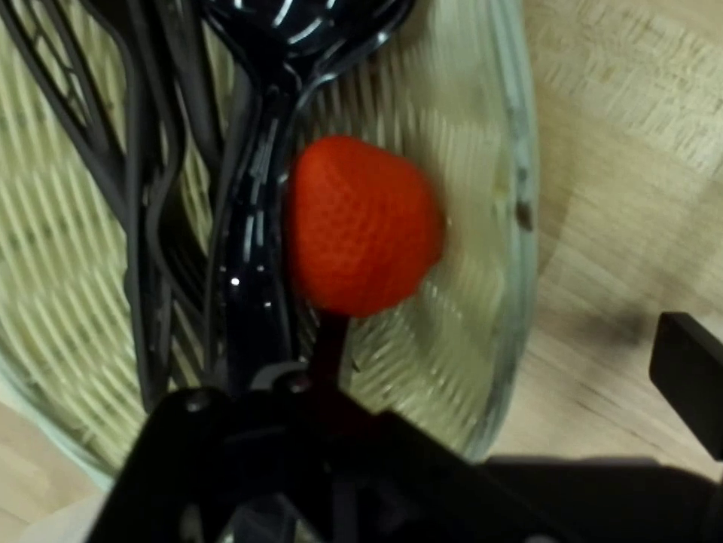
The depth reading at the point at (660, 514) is 8 cm.
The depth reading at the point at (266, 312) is 14 cm.
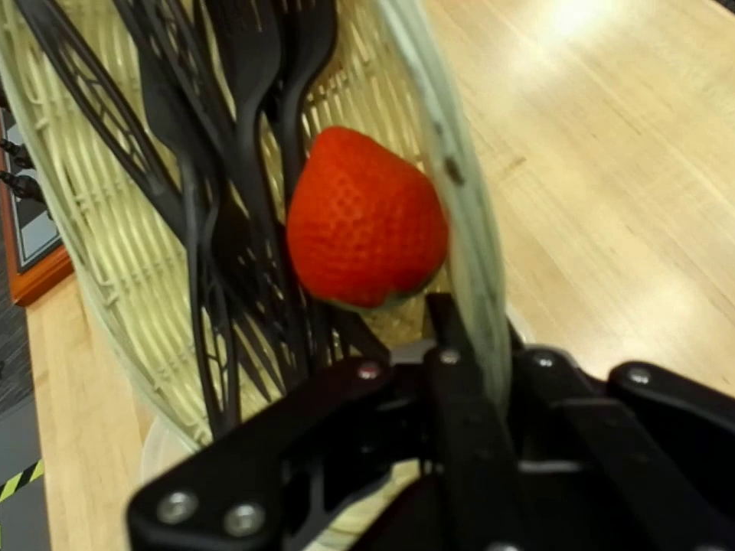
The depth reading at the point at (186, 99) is 18 cm.
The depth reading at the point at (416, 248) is 15 cm.
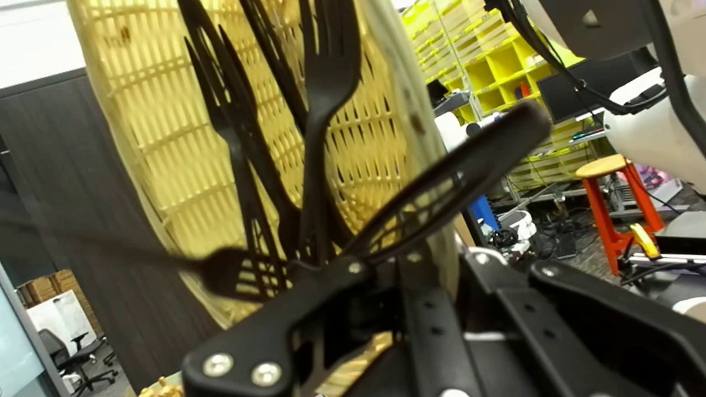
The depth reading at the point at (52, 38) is 321 cm.
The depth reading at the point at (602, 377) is 7 cm.
